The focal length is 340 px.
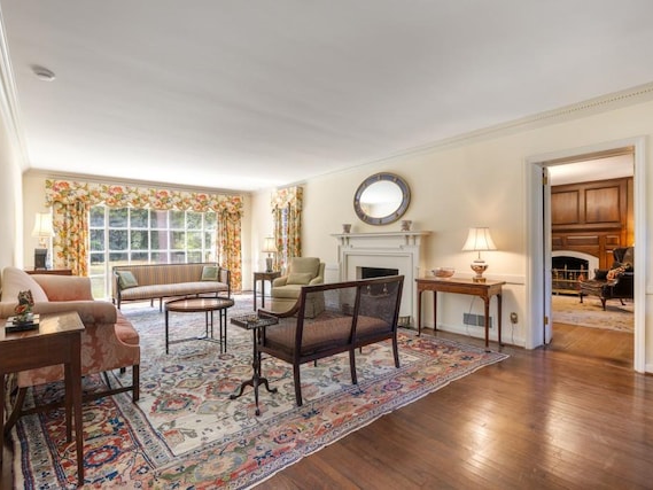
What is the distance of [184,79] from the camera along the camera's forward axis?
266 cm

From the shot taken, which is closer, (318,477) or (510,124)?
(318,477)

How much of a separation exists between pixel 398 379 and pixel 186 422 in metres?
1.68

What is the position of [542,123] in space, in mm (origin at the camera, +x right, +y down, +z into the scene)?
(2236, -1263, 3651)

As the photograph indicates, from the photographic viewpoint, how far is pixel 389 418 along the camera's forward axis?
2.29 m

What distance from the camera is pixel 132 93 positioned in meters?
2.86

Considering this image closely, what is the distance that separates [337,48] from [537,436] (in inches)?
107

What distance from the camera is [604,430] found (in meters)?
2.16

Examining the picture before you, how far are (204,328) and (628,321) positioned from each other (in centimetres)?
595

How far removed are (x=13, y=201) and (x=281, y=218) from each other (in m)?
4.22

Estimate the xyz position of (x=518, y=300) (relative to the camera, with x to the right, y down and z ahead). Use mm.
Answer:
(2123, 613, 3894)

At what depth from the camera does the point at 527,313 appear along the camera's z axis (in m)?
3.81

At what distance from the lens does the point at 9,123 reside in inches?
133

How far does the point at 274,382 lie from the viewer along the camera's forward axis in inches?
111

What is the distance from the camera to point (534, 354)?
11.9 feet

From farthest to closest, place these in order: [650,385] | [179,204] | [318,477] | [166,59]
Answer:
[179,204] > [650,385] > [166,59] > [318,477]

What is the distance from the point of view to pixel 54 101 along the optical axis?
3.00m

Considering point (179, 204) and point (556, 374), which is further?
point (179, 204)

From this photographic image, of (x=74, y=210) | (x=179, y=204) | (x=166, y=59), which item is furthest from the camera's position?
(x=179, y=204)

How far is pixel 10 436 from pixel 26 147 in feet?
13.1

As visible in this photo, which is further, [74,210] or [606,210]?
[606,210]

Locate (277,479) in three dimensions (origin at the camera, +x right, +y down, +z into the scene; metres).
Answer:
(-0.24, 1.15, 1.68)

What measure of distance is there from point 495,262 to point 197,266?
5.29 m
